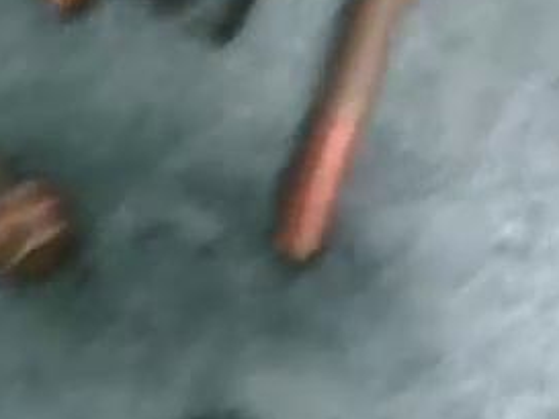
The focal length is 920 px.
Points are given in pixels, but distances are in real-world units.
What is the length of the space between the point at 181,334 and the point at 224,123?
0.040 meters

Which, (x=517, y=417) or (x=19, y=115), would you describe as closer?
(x=517, y=417)

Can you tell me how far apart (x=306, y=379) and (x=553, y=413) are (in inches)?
1.83

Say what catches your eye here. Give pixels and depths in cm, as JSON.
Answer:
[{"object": "bolt", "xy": [357, 62], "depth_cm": 17.1}]

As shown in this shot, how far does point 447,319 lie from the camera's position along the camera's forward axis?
169 mm

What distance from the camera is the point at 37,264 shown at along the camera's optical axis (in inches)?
6.72

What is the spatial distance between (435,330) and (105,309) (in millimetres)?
60

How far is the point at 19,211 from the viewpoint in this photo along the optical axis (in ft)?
0.549

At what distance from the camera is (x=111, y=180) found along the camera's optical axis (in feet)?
0.591

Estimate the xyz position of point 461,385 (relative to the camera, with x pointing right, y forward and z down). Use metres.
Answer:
(0.033, 0.166, 0.032)

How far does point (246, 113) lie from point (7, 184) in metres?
0.044

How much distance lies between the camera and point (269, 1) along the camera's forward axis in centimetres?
18.3

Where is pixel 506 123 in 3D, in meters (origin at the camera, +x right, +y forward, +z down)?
(0.043, 0.174, -0.017)

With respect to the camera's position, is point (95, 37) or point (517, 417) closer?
point (517, 417)

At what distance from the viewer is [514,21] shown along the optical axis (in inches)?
6.97

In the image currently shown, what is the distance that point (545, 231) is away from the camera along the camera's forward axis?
169 mm

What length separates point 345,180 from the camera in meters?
0.174
